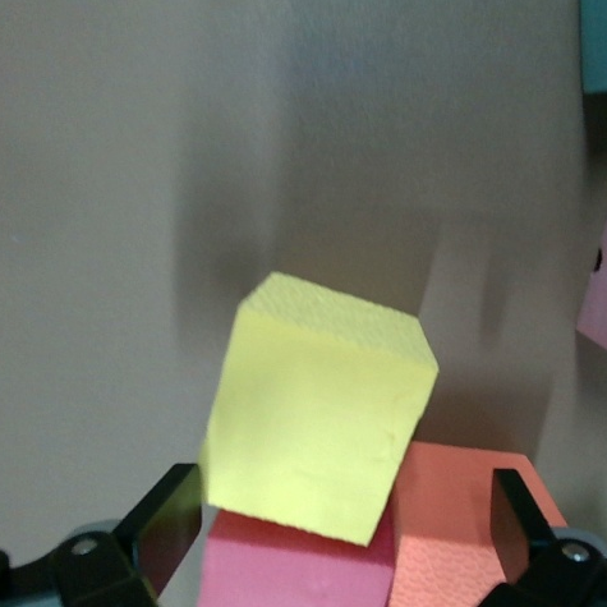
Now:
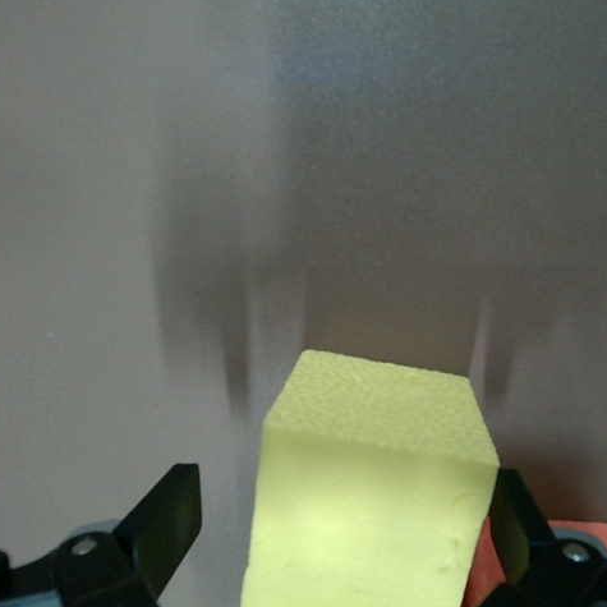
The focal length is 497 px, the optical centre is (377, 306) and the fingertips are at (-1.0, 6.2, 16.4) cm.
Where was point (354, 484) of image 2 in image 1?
[312, 374]
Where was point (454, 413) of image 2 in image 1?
[403, 335]
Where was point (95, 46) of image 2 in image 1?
out of view
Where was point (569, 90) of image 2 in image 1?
[515, 61]
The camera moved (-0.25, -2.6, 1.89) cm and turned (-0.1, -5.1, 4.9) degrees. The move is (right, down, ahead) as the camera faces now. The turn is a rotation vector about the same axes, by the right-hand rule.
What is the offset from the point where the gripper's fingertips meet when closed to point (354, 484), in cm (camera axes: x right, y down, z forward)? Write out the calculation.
Same point in image 1: (312, 374)
Lens distortion: small
With the camera's turn undone = (312, 374) rotated by (0.1, 5.1, -4.9) degrees = (362, 376)
Parallax in y = 376 - 484 = -108 px
Pixels from centre = 376 - 306 = 70 px
Depth = (focal length * move down - pixels from centre * move ahead) / parallax = (497 * (-2.6) - 70 * 1.89) / (-108) = (-1292.2 - 132.3) / (-108) = -1424.5 / (-108) = 13.2 cm
Right of the camera = (x - centre x) * depth / focal length = (354 - 377) * 13.2 / 497 = -0.6 cm
Down from the camera = (y - centre y) * depth / focal length = (484 - 306) * 13.2 / 497 = 4.7 cm
Offset = (right, down, depth) - fingertips = (-0.6, 4.7, 13.2) - (-1.0, 6.2, 16.4) = (0.4, -1.5, -3.2) cm
Between the fingers? maybe
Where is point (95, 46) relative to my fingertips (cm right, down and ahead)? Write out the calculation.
Same point in image 1: out of view, so can't triangulate
Depth: about 15.7 cm
Right of the camera = (x - centre x) * depth / focal length = (95 - 377) * 15.7 / 497 = -8.9 cm
Down from the camera = (y - centre y) * depth / focal length = (46 - 306) * 15.7 / 497 = -8.2 cm
Offset = (right, down, depth) - fingertips = (-8.9, -8.2, 15.7) - (-1.0, 6.2, 16.4) = (-7.9, -14.4, -0.7) cm
Between the fingers? no
